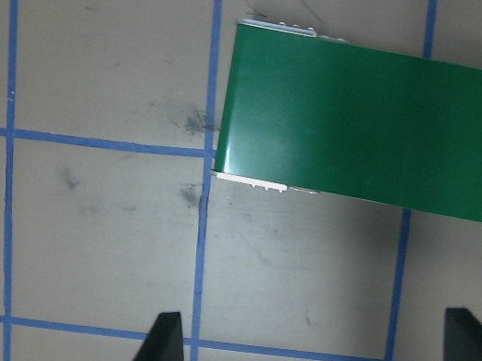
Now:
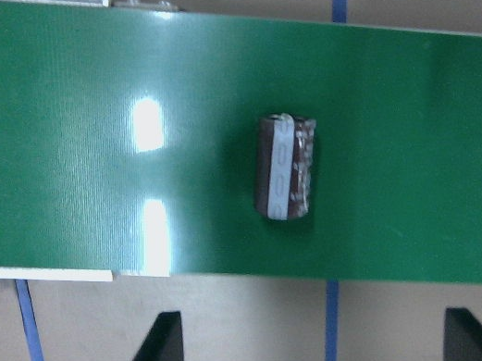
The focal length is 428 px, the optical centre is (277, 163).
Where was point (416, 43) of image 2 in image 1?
[468, 69]
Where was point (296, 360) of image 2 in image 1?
[365, 275]
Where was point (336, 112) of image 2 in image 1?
[421, 100]
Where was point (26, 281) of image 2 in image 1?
[207, 190]
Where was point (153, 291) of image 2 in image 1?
[282, 209]
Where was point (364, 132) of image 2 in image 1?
[435, 113]
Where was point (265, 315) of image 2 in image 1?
[350, 238]
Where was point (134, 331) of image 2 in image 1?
[265, 236]
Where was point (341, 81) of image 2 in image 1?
[426, 84]
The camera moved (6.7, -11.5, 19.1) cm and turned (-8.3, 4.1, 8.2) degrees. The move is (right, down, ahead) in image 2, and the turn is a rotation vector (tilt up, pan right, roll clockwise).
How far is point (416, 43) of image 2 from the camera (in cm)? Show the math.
Match in image 1: (468, 69)
Lens distortion: small
With the camera's turn undone = (468, 69) rotated by (8.3, -4.1, -8.2) degrees = (421, -20)
Parallax in y = -20 - 43 = -63 px
Pixels from centre = -20 - 163 = -183 px
Depth = (focal length * move down - pixels from centre * move ahead) / parallax = (428 * (-11.5) - (-183) * 19.1) / (-63) = (-4922 - (-3495.3)) / (-63) = -1426.7 / (-63) = 22.6 cm
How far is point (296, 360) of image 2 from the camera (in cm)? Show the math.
Match in image 1: (365, 275)
Lens distortion: small
With the camera's turn undone = (365, 275) rotated by (8.3, -4.1, -8.2) degrees = (342, 199)
Parallax in y = 199 - 360 = -161 px
Pixels from centre = 199 - 163 = 36 px
Depth = (focal length * move down - pixels from centre * move ahead) / parallax = (428 * (-11.5) - 36 * 19.1) / (-161) = (-4922 - 687.6) / (-161) = -5609.6 / (-161) = 34.8 cm
